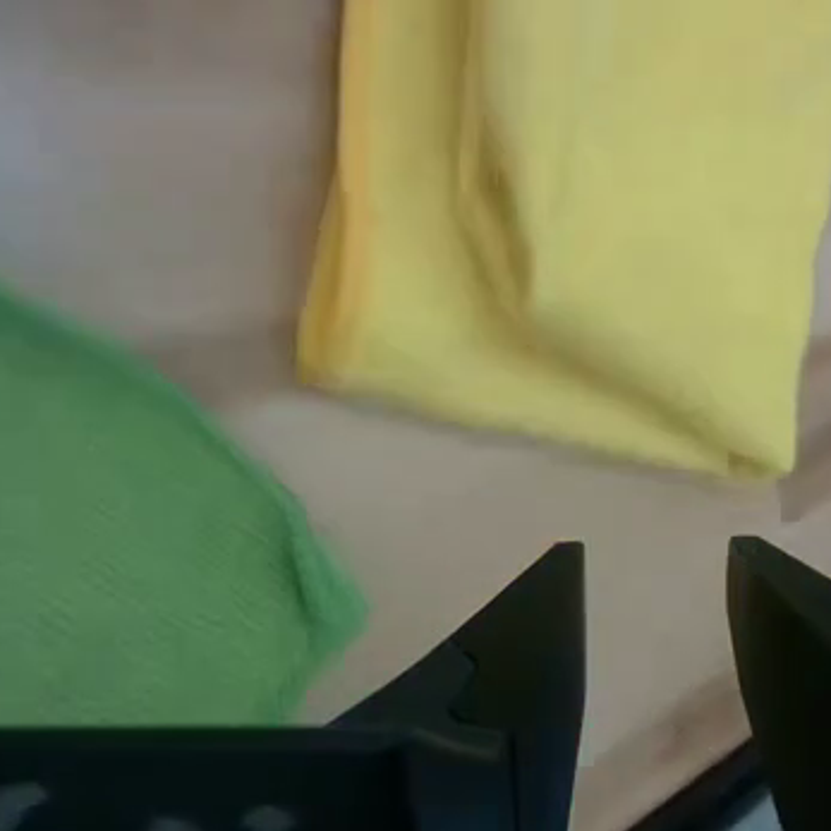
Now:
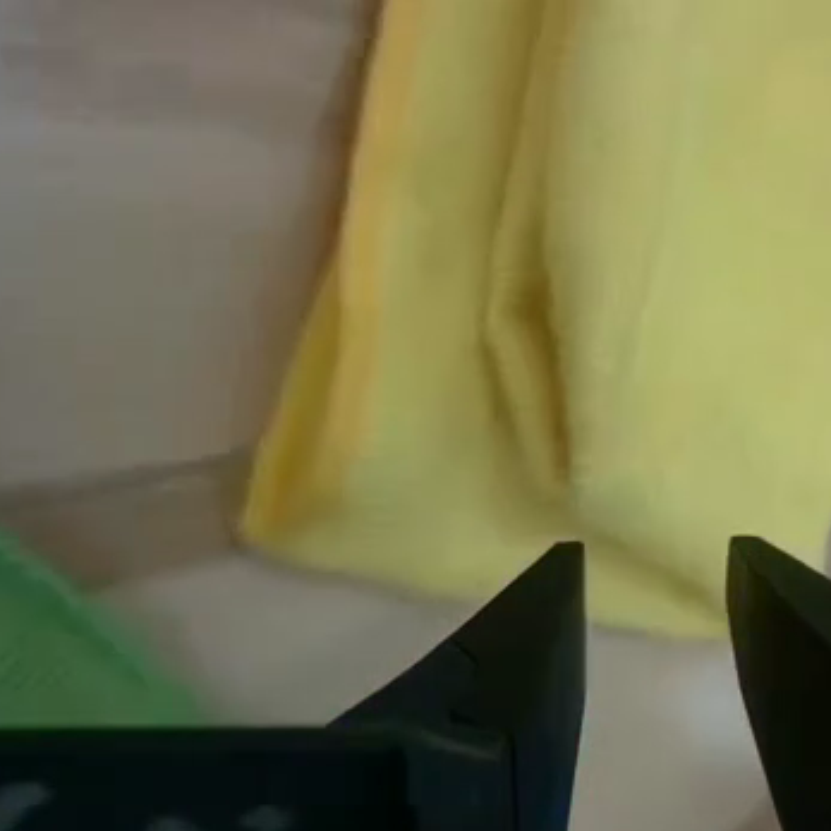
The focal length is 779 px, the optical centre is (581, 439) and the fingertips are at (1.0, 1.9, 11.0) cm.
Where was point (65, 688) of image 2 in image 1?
[203, 490]
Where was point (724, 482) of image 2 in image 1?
[684, 325]
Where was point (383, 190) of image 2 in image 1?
[364, 114]
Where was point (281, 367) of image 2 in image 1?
[308, 246]
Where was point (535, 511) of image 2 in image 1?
[517, 352]
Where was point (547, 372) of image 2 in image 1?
[509, 239]
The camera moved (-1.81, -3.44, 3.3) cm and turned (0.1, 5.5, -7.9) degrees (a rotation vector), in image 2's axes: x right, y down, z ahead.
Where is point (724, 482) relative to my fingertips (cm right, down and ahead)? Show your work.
Match in image 1: (684, 325)
Lens distortion: small
Corrected for the turn = (684, 325) rotated by (-0.1, -5.5, 7.9) degrees = (623, 337)
Shift in y = 337 - 482 = -145 px
Pixels from centre = 337 - 439 = -102 px
Depth = (focal length * move down - pixels from centre * move ahead) / shift = (779 * (-3.44) - (-102) * 3.3) / (-145) = (-2679.76 - (-336.6)) / (-145) = -2343.16 / (-145) = 16.2 cm
Right of the camera = (x - centre x) * depth / focal length = (724 - 581) * 16.2 / 779 = 3.0 cm
Down from the camera = (y - centre y) * depth / focal length = (482 - 439) * 16.2 / 779 = 0.9 cm
From the fingertips = (right, down, depth) - fingertips = (3.0, 0.9, 16.2) - (1.0, 1.9, 11.0) = (2.0, -1.0, 5.2) cm
Would closing now pinch that exact spot? no
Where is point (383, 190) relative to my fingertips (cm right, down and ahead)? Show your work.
Match in image 1: (364, 114)
Lens distortion: small
Corrected for the turn = (364, 114) rotated by (-0.1, -5.5, 7.9) degrees = (330, 73)
Shift in y = 73 - 190 = -117 px
Pixels from centre = 73 - 439 = -366 px
Depth = (focal length * move down - pixels from centre * move ahead) / shift = (779 * (-3.44) - (-366) * 3.3) / (-117) = (-2679.76 - (-1207.8)) / (-117) = -1471.96 / (-117) = 12.6 cm
Right of the camera = (x - centre x) * depth / focal length = (383 - 581) * 12.6 / 779 = -3.2 cm
Down from the camera = (y - centre y) * depth / focal length = (190 - 439) * 12.6 / 779 = -4.0 cm
From the fingertips = (right, down, depth) - fingertips = (-3.2, -4.0, 12.6) - (1.0, 1.9, 11.0) = (-4.2, -5.9, 1.6) cm
Would closing now pinch that exact spot? no
